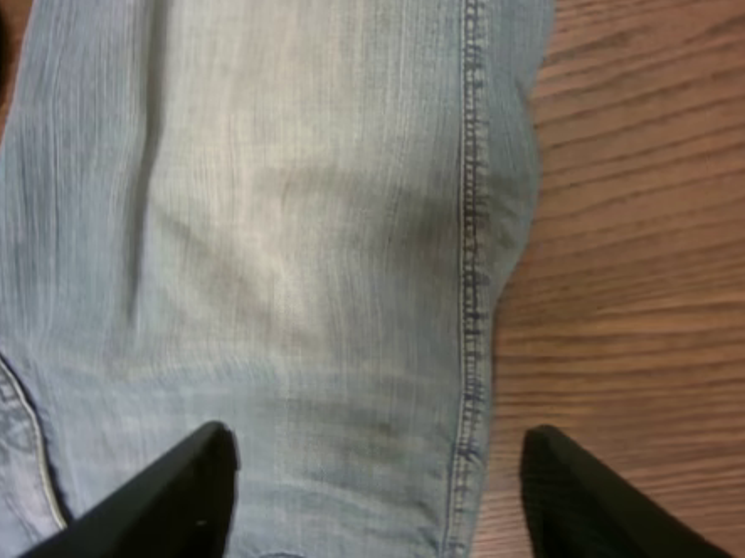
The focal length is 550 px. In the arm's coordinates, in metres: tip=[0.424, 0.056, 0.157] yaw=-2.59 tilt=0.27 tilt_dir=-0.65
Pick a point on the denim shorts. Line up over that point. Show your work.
Denim shorts: at (222, 254)
Spot straight below the gripper: (413, 267)
Offset right in the image: about -0.093 m
Offset up in the image: about 0.003 m
Image right, in the arm's axes = (cos(yaw), sin(yaw)) = (cos(-2.59), sin(-2.59)) = (-0.852, -0.524)
Image up, in the arm's axes = (-sin(yaw), cos(yaw)) = (0.524, -0.852)
Move = offset right * image right + offset up * image up = -0.093 * (-0.852, -0.524) + 0.003 * (0.524, -0.852) = (0.081, 0.046) m
New position = tip + move = (0.424, 0.056) + (0.081, 0.046) = (0.505, 0.102) m
Distance to move = sqrt(0.081^2 + 0.046^2) = 0.093 m
Lined up before moving (within 0.02 m)? 0.093 >= 0.02, so no
